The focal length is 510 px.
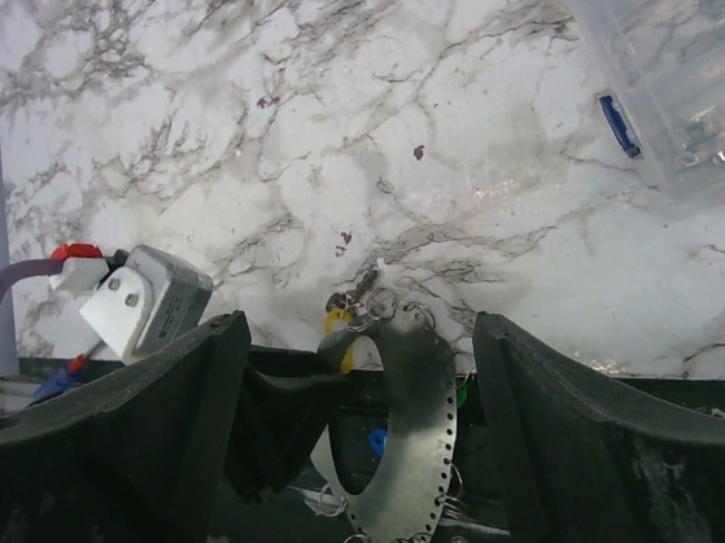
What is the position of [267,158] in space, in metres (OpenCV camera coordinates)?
(-0.074, -0.089, 0.401)

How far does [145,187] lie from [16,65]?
1.135 feet

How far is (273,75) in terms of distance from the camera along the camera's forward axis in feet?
1.29

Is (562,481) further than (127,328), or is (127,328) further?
(127,328)

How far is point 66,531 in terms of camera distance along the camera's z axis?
6.9 centimetres

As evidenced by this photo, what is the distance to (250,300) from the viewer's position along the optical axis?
0.42 m

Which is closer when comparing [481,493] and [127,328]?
[127,328]

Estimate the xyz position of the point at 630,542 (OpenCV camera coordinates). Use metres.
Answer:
(0.034, 0.034, 0.063)

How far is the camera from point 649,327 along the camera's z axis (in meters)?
0.25

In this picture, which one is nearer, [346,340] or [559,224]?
[559,224]

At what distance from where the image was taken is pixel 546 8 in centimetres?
27.0

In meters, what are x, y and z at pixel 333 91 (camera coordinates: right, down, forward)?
(-0.020, -0.128, 0.358)

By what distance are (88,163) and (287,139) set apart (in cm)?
30.5

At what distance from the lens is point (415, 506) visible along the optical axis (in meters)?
0.33

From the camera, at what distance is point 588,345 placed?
26.7cm

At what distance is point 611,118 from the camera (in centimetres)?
21.7

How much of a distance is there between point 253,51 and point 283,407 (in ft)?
0.92

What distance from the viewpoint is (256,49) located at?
402mm

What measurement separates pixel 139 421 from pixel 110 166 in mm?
523

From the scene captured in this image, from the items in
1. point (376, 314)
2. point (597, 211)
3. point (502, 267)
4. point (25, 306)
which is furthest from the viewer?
point (25, 306)

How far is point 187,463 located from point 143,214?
447 millimetres

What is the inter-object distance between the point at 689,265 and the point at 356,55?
0.797 ft

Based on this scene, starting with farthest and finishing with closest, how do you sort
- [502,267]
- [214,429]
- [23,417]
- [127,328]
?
[502,267] > [127,328] > [214,429] > [23,417]
